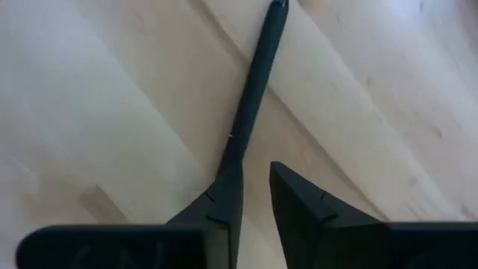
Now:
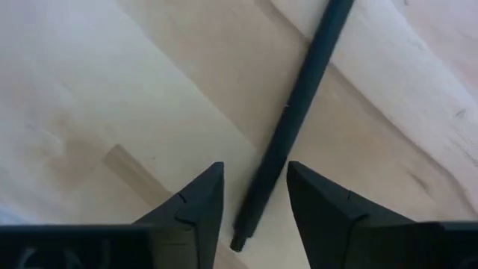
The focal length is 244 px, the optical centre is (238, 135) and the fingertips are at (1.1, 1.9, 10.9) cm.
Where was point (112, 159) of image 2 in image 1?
[86, 199]
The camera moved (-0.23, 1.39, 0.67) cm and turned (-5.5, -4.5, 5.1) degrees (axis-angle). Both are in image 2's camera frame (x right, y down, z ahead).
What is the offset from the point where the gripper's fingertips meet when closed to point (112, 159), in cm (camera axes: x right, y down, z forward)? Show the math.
Same point in image 1: (86, 199)
Lens distortion: small
With the camera's turn undone = (86, 199) rotated by (5.5, 4.5, -5.1) degrees = (119, 184)
Parallax in y = 184 - 159 = 25 px
Pixels from centre = 184 - 135 = 49 px
Depth = (focal length · move down - pixels from centre · move ahead) / parallax = (244 · 1.39 - 49 · 0.67) / 25 = (339.16 - 32.83) / 25 = 306.33 / 25 = 12.3 cm
Right of the camera = (x - centre x) · depth / focal length = (112 - 238) · 12.3 / 244 = -6.4 cm
Down from the camera = (y - centre y) · depth / focal length = (159 - 135) · 12.3 / 244 = 1.2 cm
From the fingertips = (right, down, depth) - fingertips = (-6.4, 1.2, 12.3) - (1.1, 1.9, 10.9) = (-7.5, -0.7, 1.4) cm
Would the fingertips close on that exact spot? no
